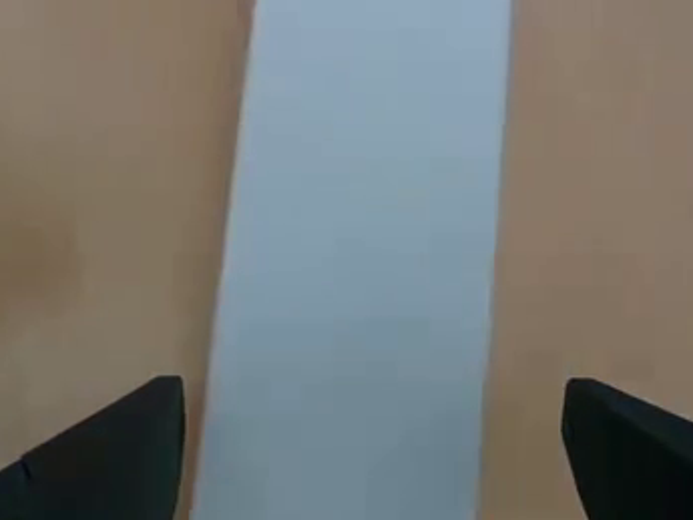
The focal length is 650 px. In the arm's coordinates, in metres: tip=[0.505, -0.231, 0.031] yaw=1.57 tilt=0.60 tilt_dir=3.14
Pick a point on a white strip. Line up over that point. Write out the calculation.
White strip: at (338, 460)
Where the gripper would land: (358, 415)
Error right in the image ≈ -0.004 m
Error up in the image ≈ -0.009 m
Image right, in the arm's axes = (cos(yaw), sin(yaw)) = (cos(1.57), sin(1.57)) = (0.001, 1.000)
Image up, in the arm's axes = (-sin(yaw), cos(yaw)) = (-1.000, 0.001)
Move = error right * image right + error up * image up = -0.004 * (0.001, 1.000) + (-0.009) * (-1.000, 0.001) = (0.009, -0.004) m
Target = tip + move = (0.505, -0.231) + (0.009, -0.004) = (0.514, -0.235) m
Distance to move = sqrt(0.009^2 + (-0.004)^2) = 0.010 m
Already lined up (within 0.02 m)? 0.010 < 0.02, so yes
